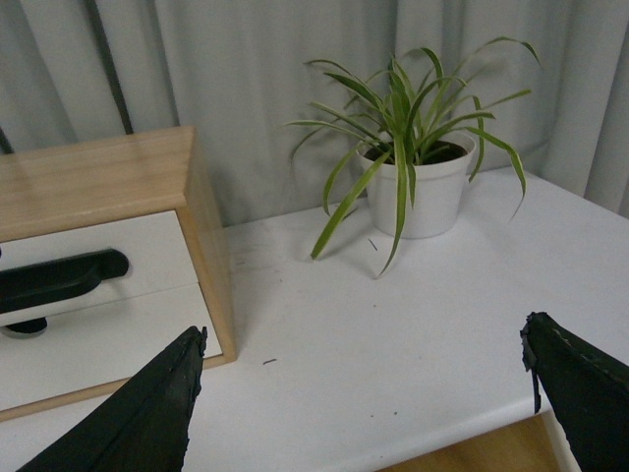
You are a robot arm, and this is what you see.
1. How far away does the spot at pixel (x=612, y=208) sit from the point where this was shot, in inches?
about 29.4 inches
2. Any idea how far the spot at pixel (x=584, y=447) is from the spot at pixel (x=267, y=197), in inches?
about 24.4 inches
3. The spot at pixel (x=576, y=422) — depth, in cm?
about 8.3 centimetres
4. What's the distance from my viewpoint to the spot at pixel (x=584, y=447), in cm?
about 8.1 centimetres
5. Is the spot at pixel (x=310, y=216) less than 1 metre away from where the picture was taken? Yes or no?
yes
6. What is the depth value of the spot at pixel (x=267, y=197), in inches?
about 26.5 inches
